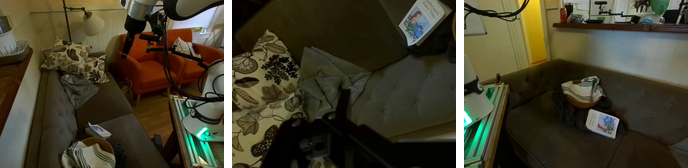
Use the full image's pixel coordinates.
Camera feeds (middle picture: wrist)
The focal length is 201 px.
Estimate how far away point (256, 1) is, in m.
1.033
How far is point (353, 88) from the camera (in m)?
1.078
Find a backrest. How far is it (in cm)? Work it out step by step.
Position in the image: (400, 99)
Edge pixels: (439, 55), (455, 119)
Size in the image = sqrt((455 - 439)**2 + (119 - 55)**2) = 66 px
Real size ~ 28.5 cm
Depth = focal length * real size / size in the image = 201 * 28.5 / 66 = 86.8 cm
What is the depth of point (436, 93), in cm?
80.1
